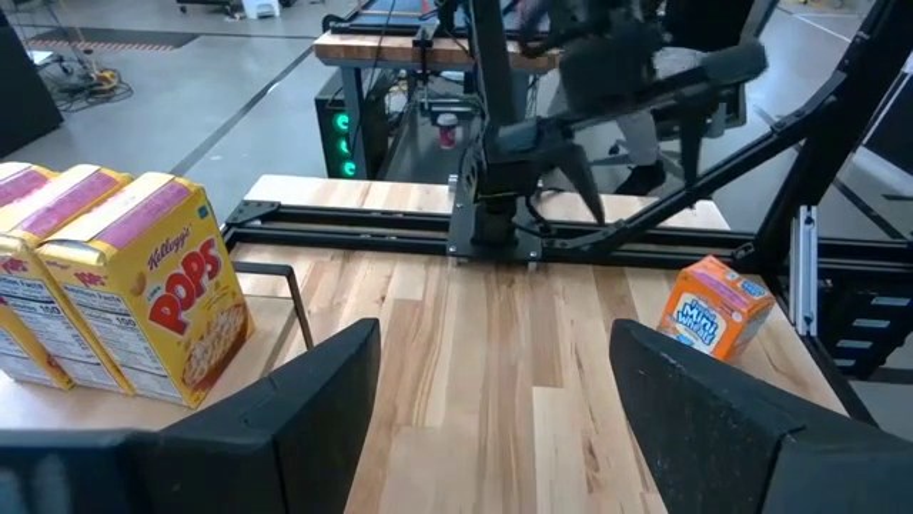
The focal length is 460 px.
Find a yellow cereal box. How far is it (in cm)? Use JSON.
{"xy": [137, 263], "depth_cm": 22.9}
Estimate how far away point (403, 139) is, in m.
2.525
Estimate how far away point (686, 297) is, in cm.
45.5
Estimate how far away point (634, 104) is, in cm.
31.9
